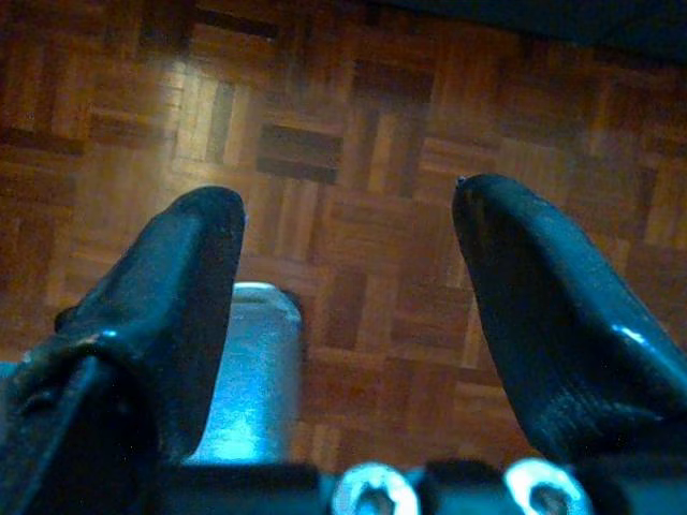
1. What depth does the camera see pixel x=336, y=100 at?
68.4 centimetres
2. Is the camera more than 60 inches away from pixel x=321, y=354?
no
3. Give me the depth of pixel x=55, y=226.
64.9 centimetres
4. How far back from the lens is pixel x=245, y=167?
67.2 centimetres
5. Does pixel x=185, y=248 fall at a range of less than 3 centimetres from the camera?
no
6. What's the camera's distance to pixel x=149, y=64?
65.6 centimetres
